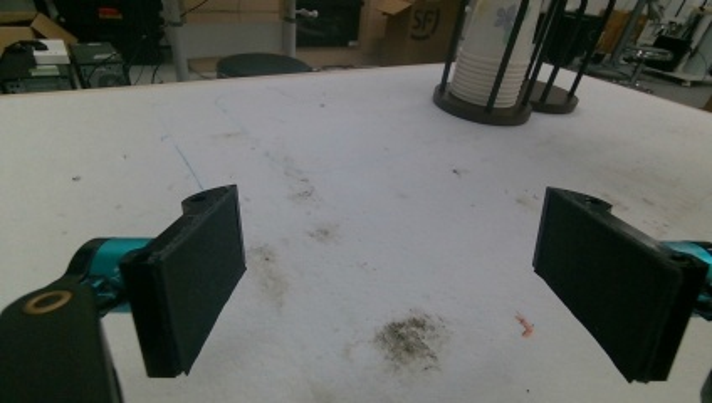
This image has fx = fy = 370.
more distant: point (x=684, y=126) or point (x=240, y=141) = point (x=684, y=126)
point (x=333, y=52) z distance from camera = 2590 mm
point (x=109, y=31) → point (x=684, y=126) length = 2515 mm
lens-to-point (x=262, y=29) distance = 1804 mm
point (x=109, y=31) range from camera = 2009 mm
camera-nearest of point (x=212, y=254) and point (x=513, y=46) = point (x=212, y=254)
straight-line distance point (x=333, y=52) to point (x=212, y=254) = 2734 mm
